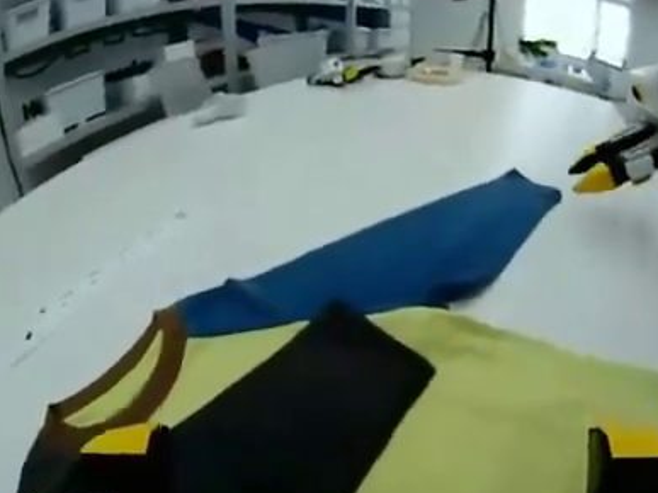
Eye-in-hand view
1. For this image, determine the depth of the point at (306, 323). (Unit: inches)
9.6 in
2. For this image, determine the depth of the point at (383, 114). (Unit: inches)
28.5 in
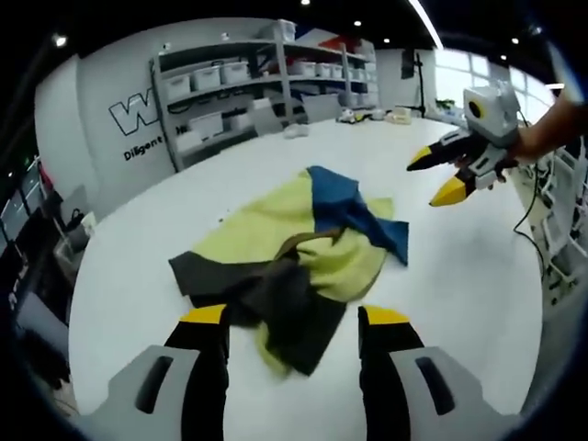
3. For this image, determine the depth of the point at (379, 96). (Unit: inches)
158.6 in
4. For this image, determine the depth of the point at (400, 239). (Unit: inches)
9.9 in
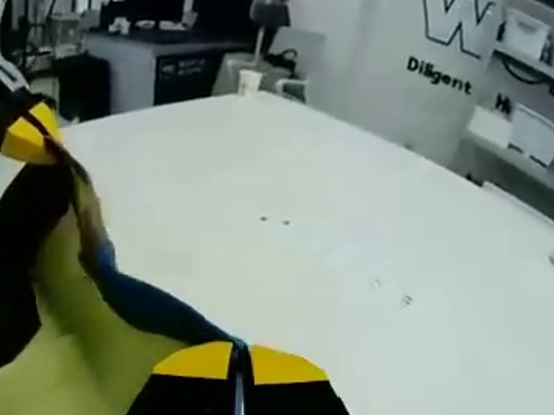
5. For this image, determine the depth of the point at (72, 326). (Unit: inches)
9.7 in
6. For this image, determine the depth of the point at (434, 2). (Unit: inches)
74.2 in
